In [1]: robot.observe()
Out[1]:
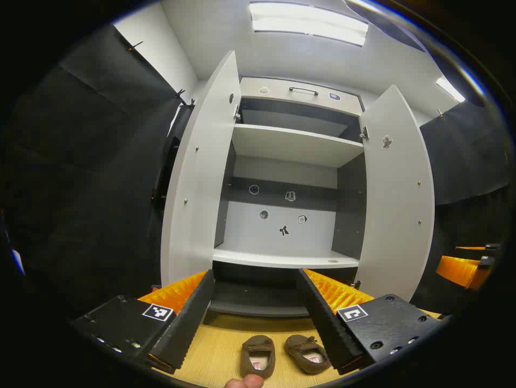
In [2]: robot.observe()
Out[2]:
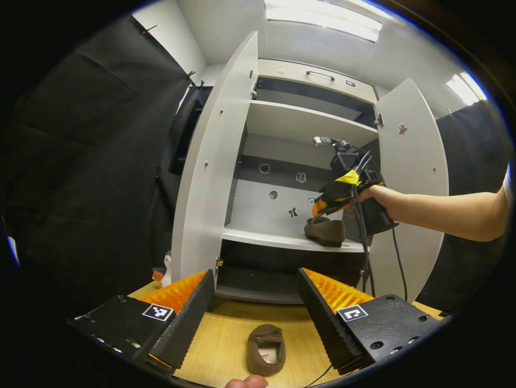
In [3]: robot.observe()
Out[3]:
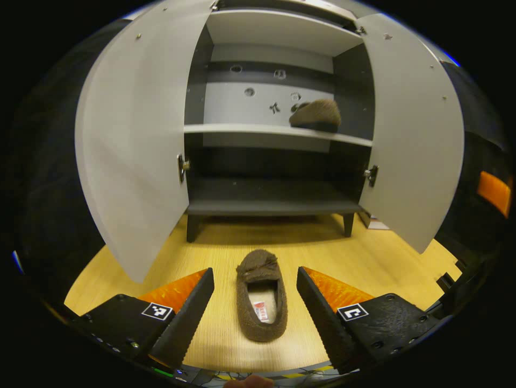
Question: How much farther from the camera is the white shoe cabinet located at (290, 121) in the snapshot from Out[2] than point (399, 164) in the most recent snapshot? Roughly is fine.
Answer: 28 centimeters.

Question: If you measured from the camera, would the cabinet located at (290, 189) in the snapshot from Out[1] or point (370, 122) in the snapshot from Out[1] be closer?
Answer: Point (370, 122) in the snapshot from Out[1].

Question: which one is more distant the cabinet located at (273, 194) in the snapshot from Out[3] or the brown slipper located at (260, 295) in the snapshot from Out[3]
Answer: The cabinet.

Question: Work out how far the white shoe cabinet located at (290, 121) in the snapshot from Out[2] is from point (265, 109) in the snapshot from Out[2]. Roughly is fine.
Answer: 11 centimeters.

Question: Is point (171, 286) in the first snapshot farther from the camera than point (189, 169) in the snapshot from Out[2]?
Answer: No.

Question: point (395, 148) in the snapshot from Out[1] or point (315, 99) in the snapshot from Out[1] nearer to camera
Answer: Point (395, 148) in the snapshot from Out[1].

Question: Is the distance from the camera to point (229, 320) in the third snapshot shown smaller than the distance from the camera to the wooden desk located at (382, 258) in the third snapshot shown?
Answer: Yes.

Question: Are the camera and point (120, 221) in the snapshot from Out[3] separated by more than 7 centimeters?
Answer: Yes.

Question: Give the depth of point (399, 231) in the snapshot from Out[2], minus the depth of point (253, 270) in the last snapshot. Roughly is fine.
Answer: 5 centimeters.

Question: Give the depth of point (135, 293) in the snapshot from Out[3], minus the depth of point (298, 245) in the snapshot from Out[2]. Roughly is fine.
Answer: -20 centimeters.

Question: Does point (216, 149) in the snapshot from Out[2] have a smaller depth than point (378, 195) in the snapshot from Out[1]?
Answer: Yes.

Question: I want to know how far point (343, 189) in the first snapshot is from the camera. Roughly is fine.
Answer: 68 centimeters.

